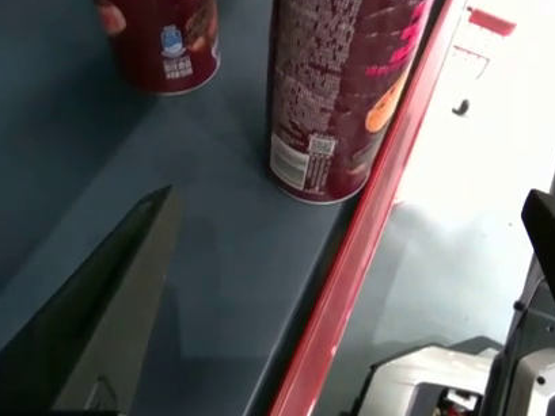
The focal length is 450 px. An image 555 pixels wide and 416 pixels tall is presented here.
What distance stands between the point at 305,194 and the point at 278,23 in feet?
0.33

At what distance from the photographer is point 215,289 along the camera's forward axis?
0.23m

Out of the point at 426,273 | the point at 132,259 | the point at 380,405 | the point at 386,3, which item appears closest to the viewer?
the point at 132,259

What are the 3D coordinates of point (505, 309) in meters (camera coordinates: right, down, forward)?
(0.660, 0.296, 1.222)

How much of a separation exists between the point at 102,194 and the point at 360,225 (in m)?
0.14

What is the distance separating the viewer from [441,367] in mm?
904

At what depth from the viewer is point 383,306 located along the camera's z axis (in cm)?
117.9

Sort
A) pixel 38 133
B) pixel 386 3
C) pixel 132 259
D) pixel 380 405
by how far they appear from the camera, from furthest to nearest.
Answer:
pixel 380 405 > pixel 38 133 > pixel 386 3 > pixel 132 259

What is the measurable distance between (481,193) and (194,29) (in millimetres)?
1369

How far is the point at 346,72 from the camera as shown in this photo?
0.572 ft

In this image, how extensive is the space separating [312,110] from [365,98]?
0.94 inches

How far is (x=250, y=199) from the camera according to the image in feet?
0.85

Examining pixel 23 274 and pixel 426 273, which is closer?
pixel 23 274

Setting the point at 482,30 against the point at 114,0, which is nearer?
the point at 114,0

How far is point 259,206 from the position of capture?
0.26 meters

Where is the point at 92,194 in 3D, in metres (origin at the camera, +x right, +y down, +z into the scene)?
(-0.100, -0.007, 0.253)

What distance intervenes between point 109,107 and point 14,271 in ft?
0.36

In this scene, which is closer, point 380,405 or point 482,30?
point 482,30

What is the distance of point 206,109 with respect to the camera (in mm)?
288

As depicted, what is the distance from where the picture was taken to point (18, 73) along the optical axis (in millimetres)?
291

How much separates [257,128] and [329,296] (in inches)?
4.53

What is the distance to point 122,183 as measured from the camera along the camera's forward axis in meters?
0.26

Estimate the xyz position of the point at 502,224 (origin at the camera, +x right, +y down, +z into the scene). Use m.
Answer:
(0.727, 0.054, 1.374)
